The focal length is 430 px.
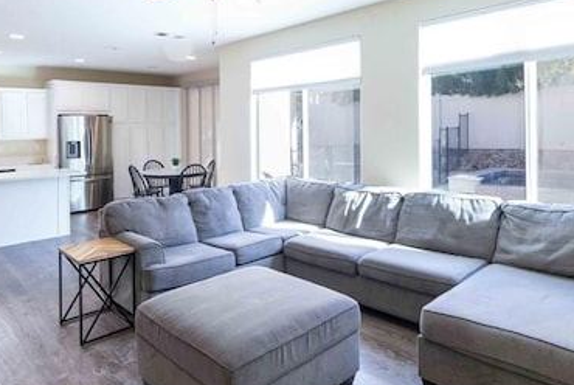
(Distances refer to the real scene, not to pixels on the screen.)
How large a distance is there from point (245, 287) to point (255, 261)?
116 cm

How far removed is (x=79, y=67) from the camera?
24.5 feet

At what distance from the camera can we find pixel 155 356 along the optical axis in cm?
226

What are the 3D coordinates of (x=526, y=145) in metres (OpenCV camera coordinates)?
(1.88, -0.39, 3.37)

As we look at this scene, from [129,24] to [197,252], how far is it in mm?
2737

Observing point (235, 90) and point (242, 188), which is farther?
point (235, 90)

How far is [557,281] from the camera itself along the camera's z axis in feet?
8.70

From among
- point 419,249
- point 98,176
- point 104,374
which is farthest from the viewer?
point 98,176

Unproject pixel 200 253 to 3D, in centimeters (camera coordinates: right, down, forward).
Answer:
(-66, 45, 332)

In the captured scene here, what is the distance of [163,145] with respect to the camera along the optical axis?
8.51m

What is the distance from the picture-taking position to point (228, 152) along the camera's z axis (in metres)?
5.91

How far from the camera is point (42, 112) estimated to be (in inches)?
283

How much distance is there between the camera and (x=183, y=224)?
3.57 metres

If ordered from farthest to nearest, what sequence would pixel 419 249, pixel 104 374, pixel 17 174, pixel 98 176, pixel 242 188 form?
pixel 98 176
pixel 17 174
pixel 242 188
pixel 419 249
pixel 104 374

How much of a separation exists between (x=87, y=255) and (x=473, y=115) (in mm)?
3200

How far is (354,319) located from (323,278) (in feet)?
3.89

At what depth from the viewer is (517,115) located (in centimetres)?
339

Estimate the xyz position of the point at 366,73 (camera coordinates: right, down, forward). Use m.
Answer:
(0.80, -1.20, 4.18)

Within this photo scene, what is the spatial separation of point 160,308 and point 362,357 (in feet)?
4.18

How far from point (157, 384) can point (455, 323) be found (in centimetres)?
151

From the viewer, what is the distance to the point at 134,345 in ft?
9.57

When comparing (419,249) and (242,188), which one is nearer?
(419,249)

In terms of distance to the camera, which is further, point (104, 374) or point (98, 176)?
point (98, 176)
